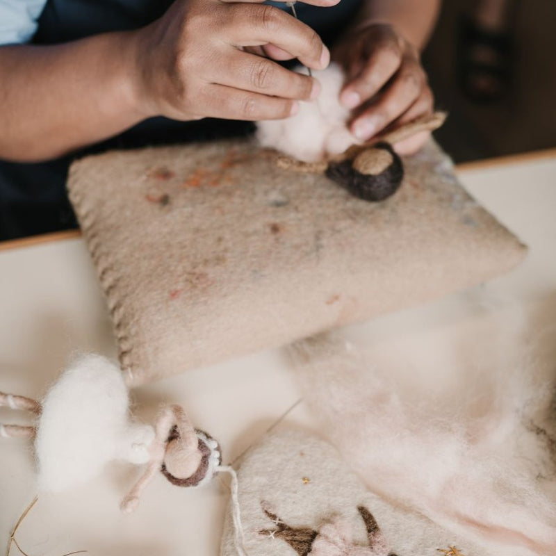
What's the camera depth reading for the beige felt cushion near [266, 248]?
about 46.3 cm
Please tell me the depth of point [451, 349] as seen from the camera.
about 48.3 cm
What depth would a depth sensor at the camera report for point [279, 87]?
about 43.9 cm
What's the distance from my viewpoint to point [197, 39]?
about 42.4 cm
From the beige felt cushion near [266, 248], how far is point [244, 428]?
about 9.9 cm
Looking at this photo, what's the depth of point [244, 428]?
about 44.5 cm
